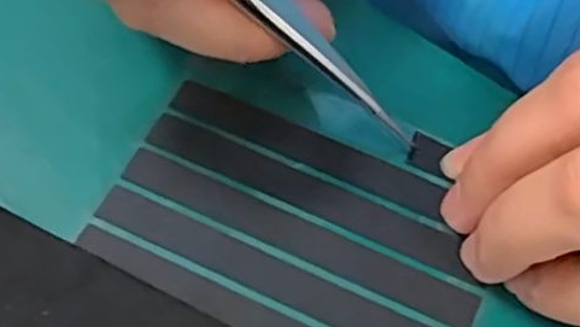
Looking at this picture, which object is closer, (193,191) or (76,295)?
(76,295)

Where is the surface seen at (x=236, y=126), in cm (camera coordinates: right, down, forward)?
(-1.4, -0.9, 19.4)

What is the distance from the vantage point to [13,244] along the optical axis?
0.162m

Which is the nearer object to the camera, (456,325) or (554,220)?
(554,220)

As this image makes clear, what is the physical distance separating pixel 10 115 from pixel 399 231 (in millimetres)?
317

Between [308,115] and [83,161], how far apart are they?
0.297 meters

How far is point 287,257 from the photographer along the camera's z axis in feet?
0.577

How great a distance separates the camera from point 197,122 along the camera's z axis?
0.194 metres

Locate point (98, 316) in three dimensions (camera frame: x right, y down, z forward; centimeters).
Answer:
(-4.0, 3.2, 15.3)

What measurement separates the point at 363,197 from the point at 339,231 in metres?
0.011

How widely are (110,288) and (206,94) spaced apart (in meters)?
0.064

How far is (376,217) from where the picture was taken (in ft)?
0.602

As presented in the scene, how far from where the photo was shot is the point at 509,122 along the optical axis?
15.8 cm

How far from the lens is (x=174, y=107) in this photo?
197 mm

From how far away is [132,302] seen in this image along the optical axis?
0.156m

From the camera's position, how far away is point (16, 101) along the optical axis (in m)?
0.433

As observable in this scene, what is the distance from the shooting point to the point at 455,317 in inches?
6.70

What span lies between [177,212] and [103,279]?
29 mm

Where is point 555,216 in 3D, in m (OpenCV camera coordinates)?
(0.048, 0.010, 0.137)
